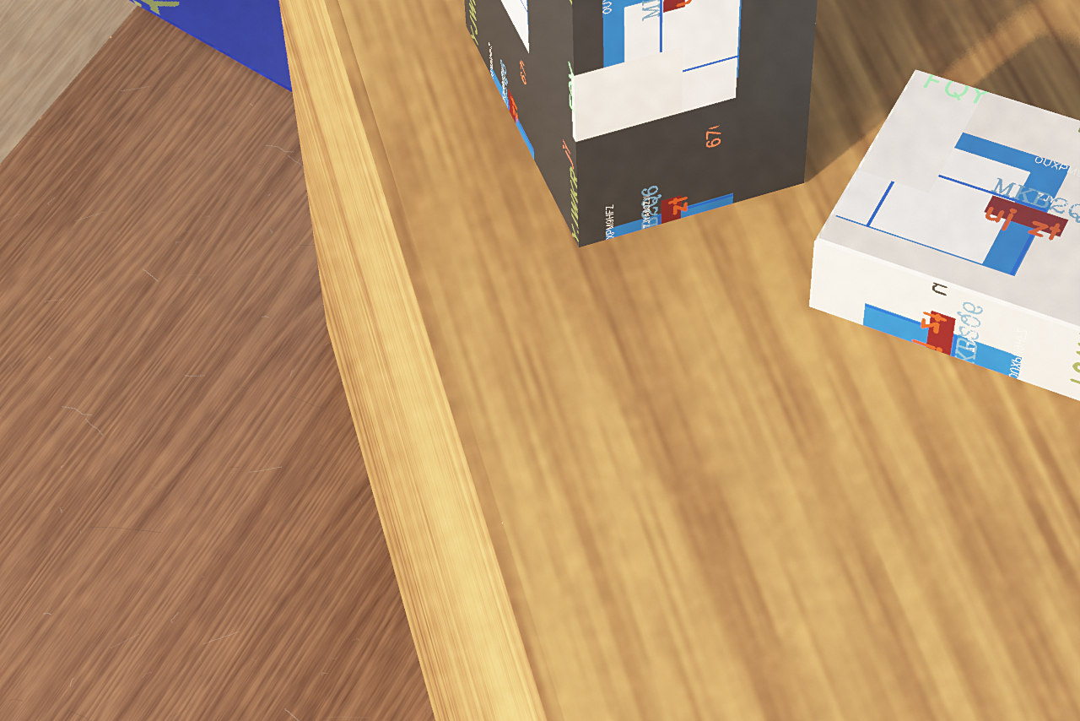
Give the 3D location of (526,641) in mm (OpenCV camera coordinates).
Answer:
(-3, 67, 589)

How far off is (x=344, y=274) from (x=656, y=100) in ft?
0.929

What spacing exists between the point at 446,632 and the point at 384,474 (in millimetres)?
133

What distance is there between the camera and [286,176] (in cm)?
112.7

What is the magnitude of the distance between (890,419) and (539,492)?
0.092 metres

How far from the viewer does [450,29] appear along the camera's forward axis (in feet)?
2.391

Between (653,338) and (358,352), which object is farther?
(358,352)

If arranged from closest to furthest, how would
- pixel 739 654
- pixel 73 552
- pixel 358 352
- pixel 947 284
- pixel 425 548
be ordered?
pixel 739 654 < pixel 947 284 < pixel 425 548 < pixel 358 352 < pixel 73 552

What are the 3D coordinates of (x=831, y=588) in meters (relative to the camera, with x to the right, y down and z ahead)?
(0.071, 0.055, 0.596)

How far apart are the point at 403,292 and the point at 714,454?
0.379 ft

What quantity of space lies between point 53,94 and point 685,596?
127.4 cm

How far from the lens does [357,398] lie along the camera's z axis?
977 millimetres

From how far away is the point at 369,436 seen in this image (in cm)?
95.8

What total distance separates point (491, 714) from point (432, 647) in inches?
6.60

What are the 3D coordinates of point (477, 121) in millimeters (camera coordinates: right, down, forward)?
(-18, -68, 703)

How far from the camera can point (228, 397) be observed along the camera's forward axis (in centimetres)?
104.4

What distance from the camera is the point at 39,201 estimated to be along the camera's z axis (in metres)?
1.121

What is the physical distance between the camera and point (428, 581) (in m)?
0.828

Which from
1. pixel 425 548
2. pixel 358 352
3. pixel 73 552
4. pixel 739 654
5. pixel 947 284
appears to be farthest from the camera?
pixel 73 552

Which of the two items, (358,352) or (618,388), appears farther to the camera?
(358,352)

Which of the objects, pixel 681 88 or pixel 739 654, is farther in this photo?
pixel 681 88

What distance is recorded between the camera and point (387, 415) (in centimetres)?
84.5

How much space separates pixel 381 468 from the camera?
0.927 metres
